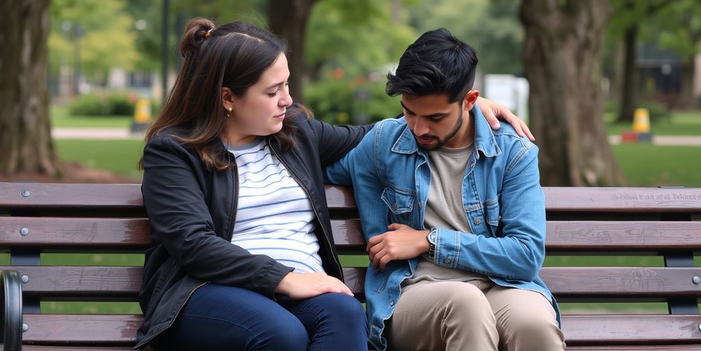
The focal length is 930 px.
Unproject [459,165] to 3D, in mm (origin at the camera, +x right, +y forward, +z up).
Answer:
(394, 3377, 36)

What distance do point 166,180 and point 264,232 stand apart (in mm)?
392

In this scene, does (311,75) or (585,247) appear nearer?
(585,247)

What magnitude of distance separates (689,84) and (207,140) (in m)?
51.7

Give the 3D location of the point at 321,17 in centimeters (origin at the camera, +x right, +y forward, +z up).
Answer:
(-112, 3597, 610)

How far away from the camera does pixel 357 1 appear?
72.7 feet

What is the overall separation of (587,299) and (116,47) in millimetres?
51624

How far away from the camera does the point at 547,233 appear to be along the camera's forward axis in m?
3.64

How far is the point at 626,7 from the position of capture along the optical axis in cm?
2470

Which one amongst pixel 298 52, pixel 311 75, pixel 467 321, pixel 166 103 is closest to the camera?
pixel 467 321

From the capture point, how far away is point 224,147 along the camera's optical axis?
11.2 feet

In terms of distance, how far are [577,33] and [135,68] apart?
49.9m

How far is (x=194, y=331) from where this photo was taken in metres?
3.06

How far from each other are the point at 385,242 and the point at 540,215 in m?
0.55

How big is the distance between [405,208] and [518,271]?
1.53 ft

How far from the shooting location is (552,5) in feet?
34.3

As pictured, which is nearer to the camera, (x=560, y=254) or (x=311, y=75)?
(x=560, y=254)

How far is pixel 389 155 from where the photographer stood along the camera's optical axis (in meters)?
3.43

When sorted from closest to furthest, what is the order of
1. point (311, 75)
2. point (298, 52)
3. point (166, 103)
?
1. point (166, 103)
2. point (298, 52)
3. point (311, 75)

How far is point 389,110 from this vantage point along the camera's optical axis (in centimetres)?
1905

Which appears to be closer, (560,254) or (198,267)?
(198,267)

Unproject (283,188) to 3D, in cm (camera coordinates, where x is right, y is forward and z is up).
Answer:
(-24, 338, -5)

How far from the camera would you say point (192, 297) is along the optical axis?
311 cm
